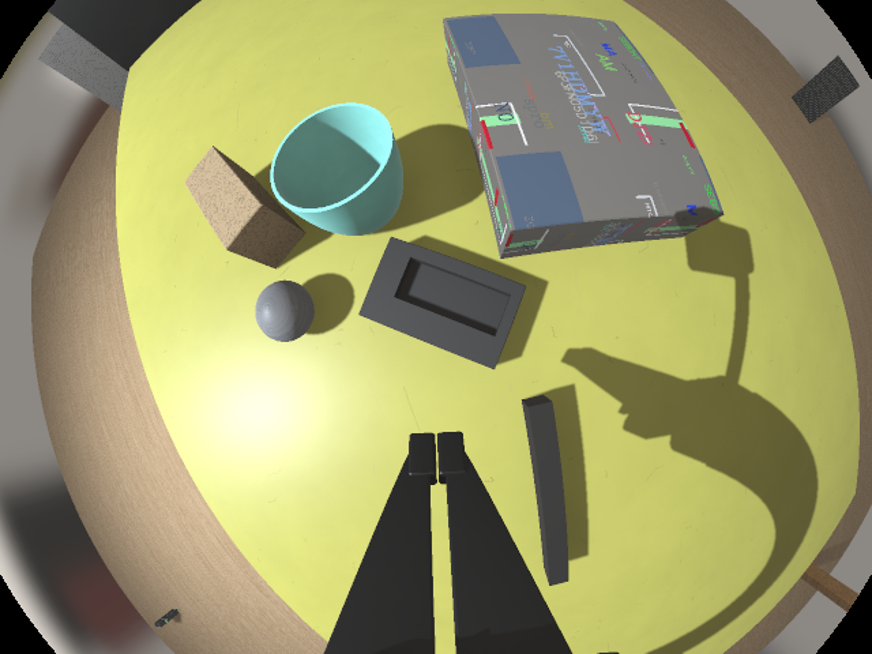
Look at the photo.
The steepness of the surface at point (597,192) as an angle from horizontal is 0 degrees.
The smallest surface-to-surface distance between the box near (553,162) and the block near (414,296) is 0.6 inches.
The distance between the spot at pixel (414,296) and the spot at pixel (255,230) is 4.6 inches.
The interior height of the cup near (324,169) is 2.5 inches.
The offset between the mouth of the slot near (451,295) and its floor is 0.4 inches.
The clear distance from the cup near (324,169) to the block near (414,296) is 0.5 inches.
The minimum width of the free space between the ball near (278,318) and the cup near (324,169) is 1.6 inches.
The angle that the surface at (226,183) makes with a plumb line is 90 degrees.
